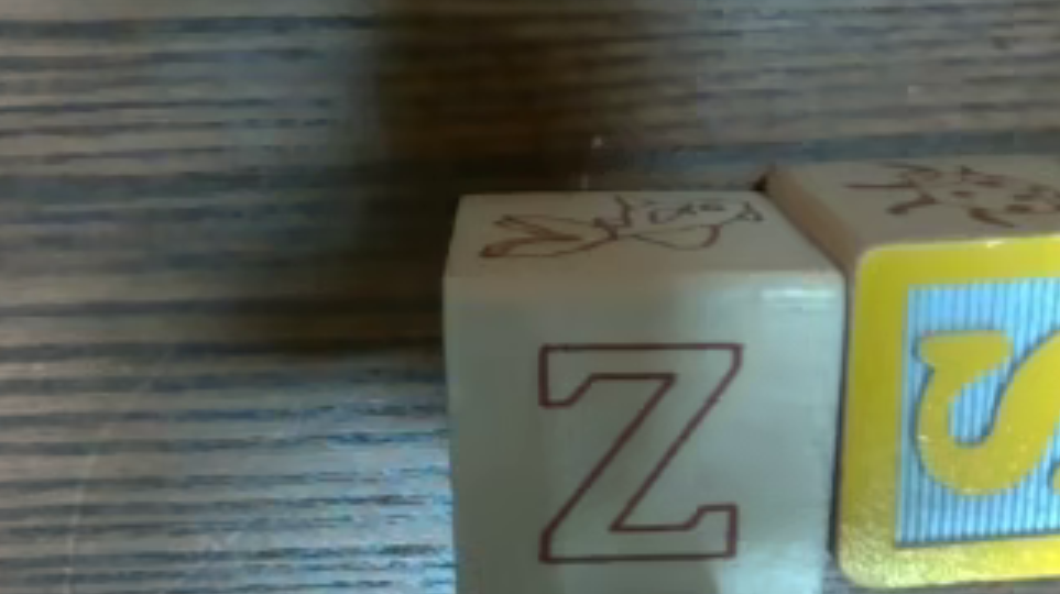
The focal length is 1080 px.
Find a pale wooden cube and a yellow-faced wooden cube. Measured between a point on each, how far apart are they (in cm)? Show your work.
Pale wooden cube: pixel (645, 305), depth: about 7.7 cm
Yellow-faced wooden cube: pixel (1035, 301), depth: about 8.0 cm
Offset in the image plane: about 2.9 cm
Depth offset = 8.0 - 7.7 = 0.3 cm
Total distance = sqrt(offset in the image plane^2 + depth offset^2) = sqrt(2.9^2 + 0.3^2) = 2.9 cm
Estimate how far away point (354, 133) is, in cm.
10.4
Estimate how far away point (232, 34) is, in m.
0.100
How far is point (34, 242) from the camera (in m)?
0.105
